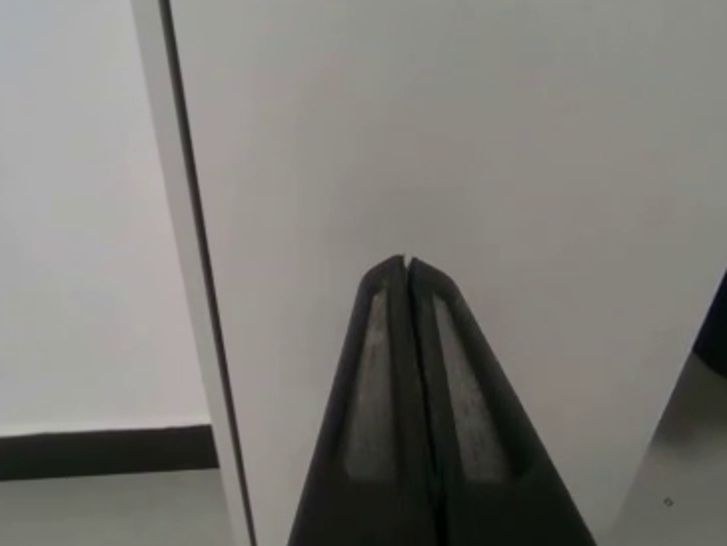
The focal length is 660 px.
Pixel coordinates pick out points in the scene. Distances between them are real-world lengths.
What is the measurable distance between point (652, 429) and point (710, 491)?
0.909 feet

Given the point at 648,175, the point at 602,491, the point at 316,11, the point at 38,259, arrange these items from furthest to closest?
the point at 38,259 > the point at 602,491 > the point at 648,175 > the point at 316,11

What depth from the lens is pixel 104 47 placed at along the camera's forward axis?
460mm

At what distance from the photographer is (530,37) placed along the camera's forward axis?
212mm

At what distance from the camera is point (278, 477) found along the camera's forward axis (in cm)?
31.0

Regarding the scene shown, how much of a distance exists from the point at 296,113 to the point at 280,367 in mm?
107

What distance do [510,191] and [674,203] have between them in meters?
0.072

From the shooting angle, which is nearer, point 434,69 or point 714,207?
point 434,69

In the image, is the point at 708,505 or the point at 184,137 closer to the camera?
the point at 184,137

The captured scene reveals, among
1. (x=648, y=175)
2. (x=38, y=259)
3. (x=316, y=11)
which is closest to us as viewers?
(x=316, y=11)

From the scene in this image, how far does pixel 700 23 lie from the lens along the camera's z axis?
22.1 centimetres

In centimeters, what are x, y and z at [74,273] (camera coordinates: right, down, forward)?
(-25.1, 0.0, 56.2)

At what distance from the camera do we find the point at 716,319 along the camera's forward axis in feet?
1.348

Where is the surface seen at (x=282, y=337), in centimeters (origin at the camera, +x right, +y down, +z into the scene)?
(-3.2, 2.6, 25.7)

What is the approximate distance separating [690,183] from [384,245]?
12.2 centimetres

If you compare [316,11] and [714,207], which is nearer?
[316,11]

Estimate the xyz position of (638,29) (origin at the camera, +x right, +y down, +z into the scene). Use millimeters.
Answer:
(89, -79, 218)

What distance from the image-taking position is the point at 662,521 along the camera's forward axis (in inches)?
21.23

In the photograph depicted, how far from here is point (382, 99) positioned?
0.209m

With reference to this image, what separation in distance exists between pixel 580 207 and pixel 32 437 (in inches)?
24.38

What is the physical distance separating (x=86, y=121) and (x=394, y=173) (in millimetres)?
351

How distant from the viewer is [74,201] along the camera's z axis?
523 millimetres

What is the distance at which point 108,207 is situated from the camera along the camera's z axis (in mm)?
530
